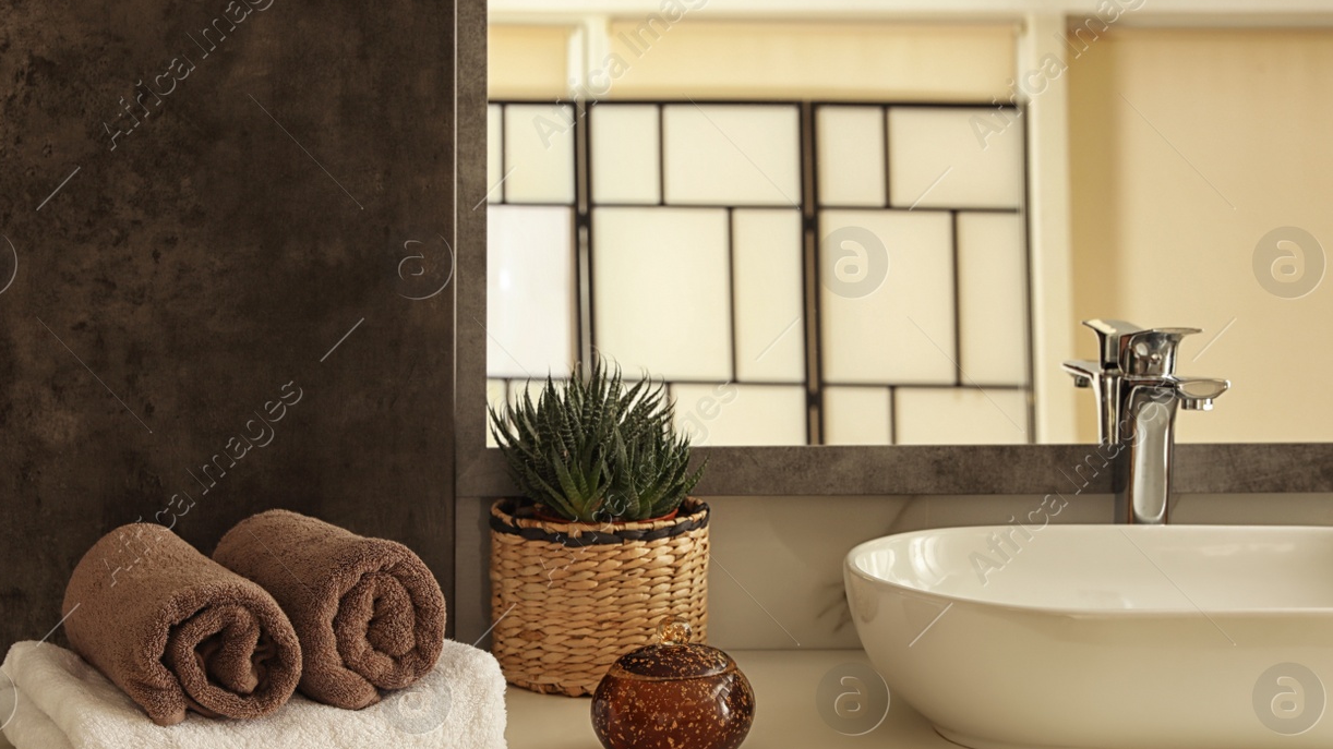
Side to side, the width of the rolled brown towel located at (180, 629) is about 103 mm.
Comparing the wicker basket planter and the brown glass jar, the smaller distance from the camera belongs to the brown glass jar.
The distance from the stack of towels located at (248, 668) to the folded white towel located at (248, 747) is 49 mm.
